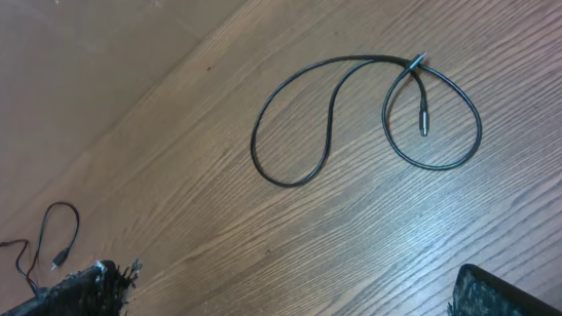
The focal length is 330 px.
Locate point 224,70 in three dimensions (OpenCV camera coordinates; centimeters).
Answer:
(-10.3, -16.2, 61.9)

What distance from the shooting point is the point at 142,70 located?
683 millimetres

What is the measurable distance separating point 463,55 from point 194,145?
0.445 m

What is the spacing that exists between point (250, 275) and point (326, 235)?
130mm

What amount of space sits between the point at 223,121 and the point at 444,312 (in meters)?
0.429

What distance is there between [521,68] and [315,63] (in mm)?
270

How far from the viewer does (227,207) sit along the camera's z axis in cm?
53.0

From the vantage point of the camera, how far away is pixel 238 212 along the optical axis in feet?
1.691

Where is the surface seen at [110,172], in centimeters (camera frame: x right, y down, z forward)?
(-35.8, 3.1, 71.3)

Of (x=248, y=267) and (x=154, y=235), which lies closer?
(x=248, y=267)

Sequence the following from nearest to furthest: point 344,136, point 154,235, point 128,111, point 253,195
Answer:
point 344,136 < point 253,195 < point 154,235 < point 128,111

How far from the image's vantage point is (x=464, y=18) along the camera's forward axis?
0.416 meters

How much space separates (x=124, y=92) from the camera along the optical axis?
710mm

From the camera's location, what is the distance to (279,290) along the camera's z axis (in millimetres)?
447

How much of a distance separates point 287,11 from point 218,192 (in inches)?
13.07

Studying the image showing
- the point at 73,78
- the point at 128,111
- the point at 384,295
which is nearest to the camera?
the point at 384,295

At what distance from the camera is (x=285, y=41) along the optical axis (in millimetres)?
563

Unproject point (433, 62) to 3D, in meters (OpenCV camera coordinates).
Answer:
(0.197, -0.124, 0.422)

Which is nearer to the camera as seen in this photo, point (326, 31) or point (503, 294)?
point (503, 294)

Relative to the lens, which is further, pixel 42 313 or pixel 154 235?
pixel 154 235

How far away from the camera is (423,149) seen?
399 millimetres

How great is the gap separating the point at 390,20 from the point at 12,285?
972 millimetres

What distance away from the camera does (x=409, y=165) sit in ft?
1.323
